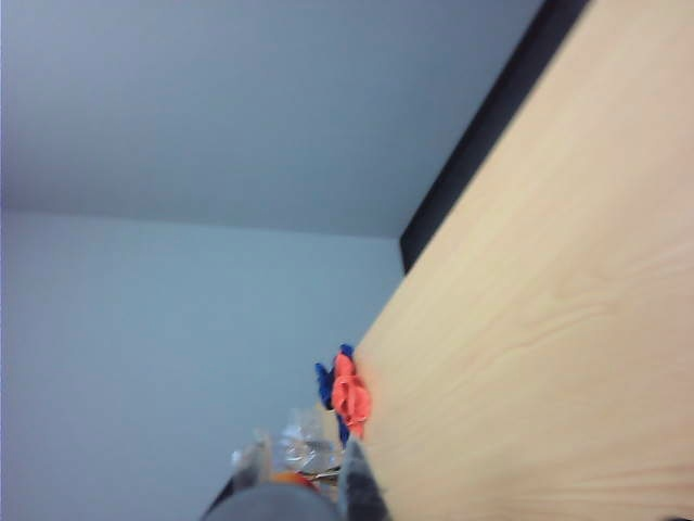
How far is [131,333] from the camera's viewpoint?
6.565 feet

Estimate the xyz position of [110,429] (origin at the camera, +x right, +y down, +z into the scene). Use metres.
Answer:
(-0.889, 0.622, 1.813)

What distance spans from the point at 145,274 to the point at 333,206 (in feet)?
2.94

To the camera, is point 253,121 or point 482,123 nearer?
point 253,121

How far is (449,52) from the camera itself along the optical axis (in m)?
1.73

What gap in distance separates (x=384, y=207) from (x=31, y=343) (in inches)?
62.96

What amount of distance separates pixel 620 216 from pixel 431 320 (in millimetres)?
358

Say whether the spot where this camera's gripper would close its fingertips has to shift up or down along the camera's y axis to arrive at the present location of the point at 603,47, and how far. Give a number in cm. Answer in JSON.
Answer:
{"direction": "up", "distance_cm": 20.9}

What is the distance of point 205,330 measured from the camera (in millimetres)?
2103

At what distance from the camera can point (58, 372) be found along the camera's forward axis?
185.0cm

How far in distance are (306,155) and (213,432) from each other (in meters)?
1.16

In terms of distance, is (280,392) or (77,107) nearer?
(77,107)

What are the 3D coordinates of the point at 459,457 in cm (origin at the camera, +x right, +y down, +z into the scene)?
(12.8, 24.0, 60.0)

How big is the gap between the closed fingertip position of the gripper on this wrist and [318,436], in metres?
1.29

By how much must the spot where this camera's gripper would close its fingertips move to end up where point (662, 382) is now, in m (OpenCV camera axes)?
(0.217, 0.046, 0.238)

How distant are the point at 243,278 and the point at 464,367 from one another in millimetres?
1798

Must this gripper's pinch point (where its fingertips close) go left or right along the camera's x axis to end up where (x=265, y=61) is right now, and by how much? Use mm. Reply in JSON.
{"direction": "left", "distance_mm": 282}

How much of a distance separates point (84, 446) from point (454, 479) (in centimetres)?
162.8

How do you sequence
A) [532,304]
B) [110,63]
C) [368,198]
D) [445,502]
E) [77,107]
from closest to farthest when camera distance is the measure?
[532,304]
[445,502]
[110,63]
[77,107]
[368,198]

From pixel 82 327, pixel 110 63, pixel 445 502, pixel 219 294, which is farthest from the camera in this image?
pixel 219 294

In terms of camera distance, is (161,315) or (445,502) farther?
(161,315)

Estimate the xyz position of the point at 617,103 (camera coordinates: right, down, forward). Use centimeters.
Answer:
(20.5, -12.1, 38.5)

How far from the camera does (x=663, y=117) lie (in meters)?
0.34

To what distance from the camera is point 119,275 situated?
6.916 feet

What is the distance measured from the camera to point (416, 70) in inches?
69.53

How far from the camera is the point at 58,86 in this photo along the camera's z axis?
5.274 feet

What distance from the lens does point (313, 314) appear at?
2.31 m
